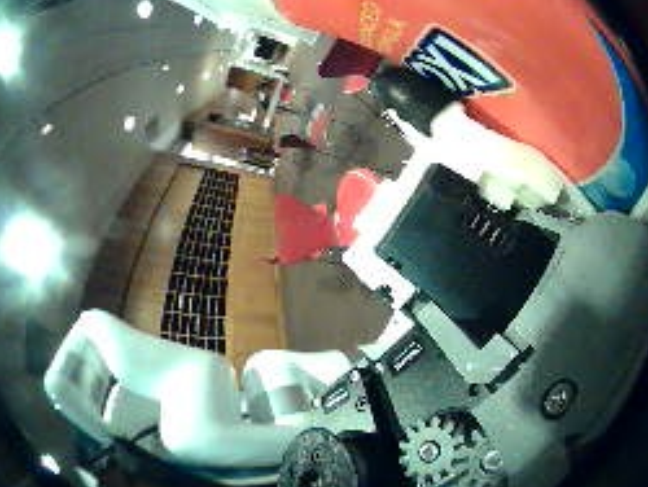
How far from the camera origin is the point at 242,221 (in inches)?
129.38

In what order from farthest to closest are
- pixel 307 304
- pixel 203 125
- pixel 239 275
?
1. pixel 203 125
2. pixel 239 275
3. pixel 307 304

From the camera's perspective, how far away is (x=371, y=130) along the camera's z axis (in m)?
1.588

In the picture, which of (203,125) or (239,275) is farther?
(203,125)

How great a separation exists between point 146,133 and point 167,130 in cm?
81.1

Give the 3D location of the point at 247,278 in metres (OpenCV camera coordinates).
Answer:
(-1.117, 0.534, 2.804)

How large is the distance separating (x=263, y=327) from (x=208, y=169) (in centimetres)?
323.8

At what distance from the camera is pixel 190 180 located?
10.472 ft

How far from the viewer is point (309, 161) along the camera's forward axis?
269.0 cm

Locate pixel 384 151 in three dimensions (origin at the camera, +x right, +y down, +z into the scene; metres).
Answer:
(0.495, -0.723, 1.444)

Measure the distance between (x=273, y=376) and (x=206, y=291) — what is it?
2702 millimetres

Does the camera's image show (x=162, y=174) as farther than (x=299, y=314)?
Yes

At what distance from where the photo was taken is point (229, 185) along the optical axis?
3.569m

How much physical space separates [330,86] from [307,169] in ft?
4.232

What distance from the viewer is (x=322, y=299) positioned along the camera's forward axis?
6.455 ft

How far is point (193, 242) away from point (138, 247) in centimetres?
84.9

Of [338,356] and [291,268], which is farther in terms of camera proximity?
[291,268]

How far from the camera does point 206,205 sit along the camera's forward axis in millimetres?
3094

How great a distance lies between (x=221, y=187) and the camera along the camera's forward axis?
135.72 inches

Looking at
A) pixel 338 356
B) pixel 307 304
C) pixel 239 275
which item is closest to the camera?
pixel 338 356

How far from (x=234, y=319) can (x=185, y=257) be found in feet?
3.754

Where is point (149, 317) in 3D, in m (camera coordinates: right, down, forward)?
(-2.148, 0.995, 1.863)

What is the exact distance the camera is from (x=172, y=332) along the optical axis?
1.939m
